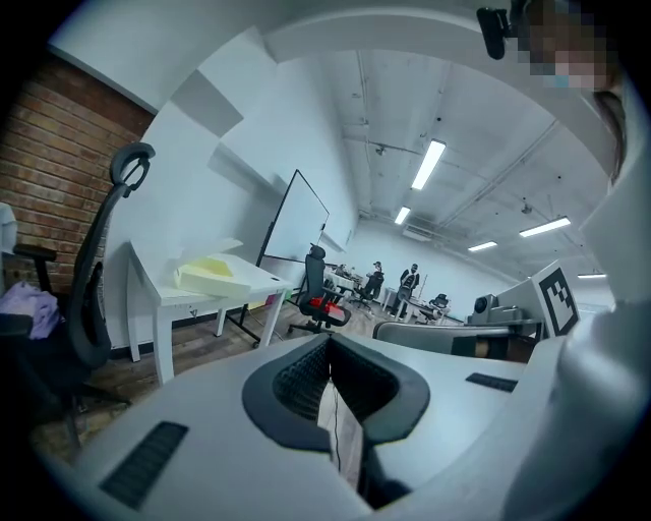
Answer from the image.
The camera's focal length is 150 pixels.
Say which is nearer to the lens: the spot at (395, 185) or the spot at (204, 238).
The spot at (204, 238).
From where this photo was taken, how far away is the spot at (388, 312)? In meters, please.
Roughly 4.47 metres.
From this vantage point, how far off is the spot at (382, 145)? In meters, please.
Roughly 2.07 metres.
Which sits in front relative to the camera, the spot at (346, 185) or the spot at (361, 156)?
The spot at (361, 156).
Tell me the distance from the camera to the spot at (286, 171). In meters, please.
Roughly 1.43 metres.
